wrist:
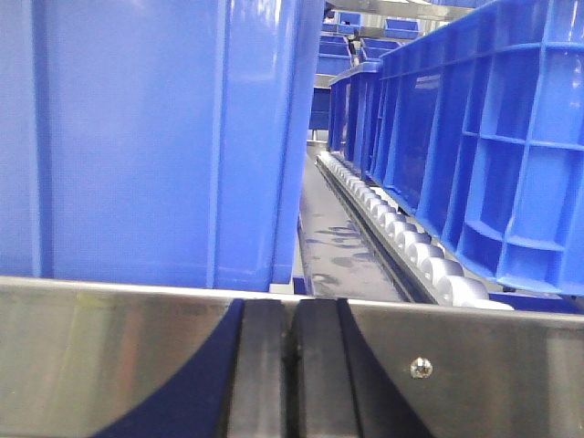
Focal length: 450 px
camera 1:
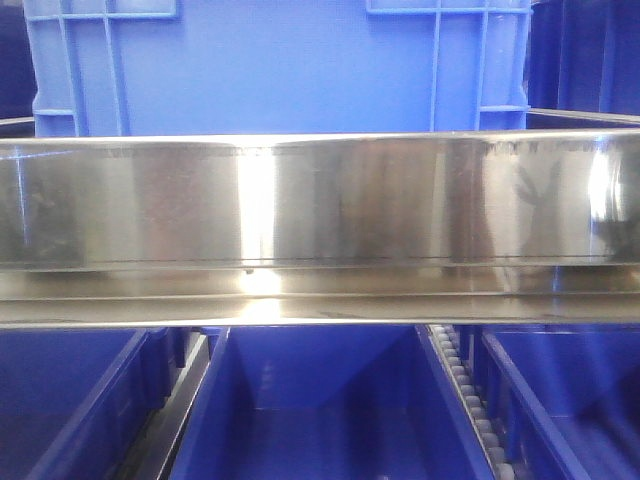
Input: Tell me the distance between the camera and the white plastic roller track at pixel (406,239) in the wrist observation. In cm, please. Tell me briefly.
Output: Roughly 35.4 centimetres.
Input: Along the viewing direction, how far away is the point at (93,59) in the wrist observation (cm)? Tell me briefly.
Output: That's 19.5 centimetres.
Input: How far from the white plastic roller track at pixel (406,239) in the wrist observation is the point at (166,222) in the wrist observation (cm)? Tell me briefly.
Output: The distance is about 20.7 centimetres.
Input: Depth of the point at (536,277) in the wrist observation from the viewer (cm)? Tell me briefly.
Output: Its depth is about 26.8 centimetres.
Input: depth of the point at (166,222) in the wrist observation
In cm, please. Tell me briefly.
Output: 21.6 centimetres.
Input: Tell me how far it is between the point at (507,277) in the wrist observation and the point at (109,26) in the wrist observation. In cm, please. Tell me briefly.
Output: Estimated: 25.3 centimetres.
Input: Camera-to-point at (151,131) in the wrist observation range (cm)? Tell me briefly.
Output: Around 20.4 centimetres.
